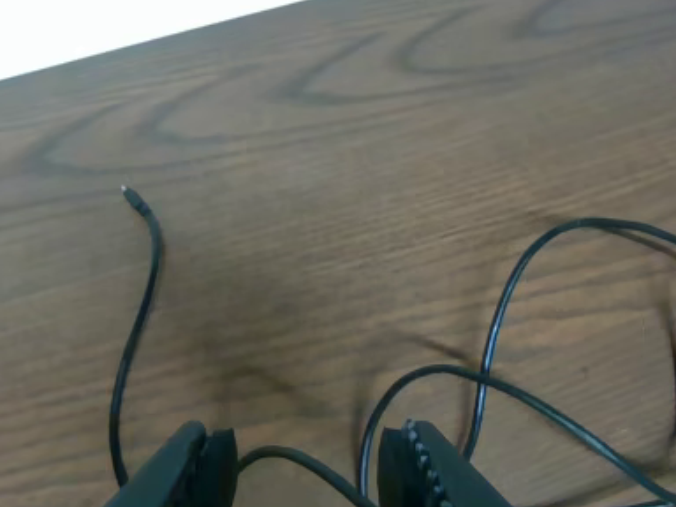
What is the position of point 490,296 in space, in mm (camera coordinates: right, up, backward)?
(92, -26, -352)

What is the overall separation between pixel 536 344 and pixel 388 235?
0.365ft

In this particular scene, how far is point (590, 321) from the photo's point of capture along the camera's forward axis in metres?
0.344

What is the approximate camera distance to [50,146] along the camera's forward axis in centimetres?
41.8

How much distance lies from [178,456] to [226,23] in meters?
0.478

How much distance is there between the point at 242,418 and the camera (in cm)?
31.3

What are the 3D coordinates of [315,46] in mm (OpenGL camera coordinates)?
(-19, 171, -473)

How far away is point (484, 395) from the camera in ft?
1.046

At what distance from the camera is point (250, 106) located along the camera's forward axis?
17.22 inches

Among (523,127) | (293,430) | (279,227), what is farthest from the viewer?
(523,127)

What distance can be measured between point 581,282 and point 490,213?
0.233 ft

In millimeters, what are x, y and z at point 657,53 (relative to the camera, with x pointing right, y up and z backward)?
(253, 159, -465)

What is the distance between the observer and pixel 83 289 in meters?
0.355

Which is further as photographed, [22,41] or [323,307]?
[22,41]

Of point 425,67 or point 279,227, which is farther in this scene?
point 425,67

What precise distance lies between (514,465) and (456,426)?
0.112ft

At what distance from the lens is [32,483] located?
0.294 m

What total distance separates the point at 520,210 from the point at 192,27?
31.2cm

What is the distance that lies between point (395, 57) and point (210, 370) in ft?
0.955

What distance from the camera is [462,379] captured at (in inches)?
12.82

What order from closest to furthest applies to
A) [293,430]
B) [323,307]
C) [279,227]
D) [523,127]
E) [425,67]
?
[293,430]
[323,307]
[279,227]
[523,127]
[425,67]

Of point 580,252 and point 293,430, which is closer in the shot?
point 293,430

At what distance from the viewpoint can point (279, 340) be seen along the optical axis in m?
0.337
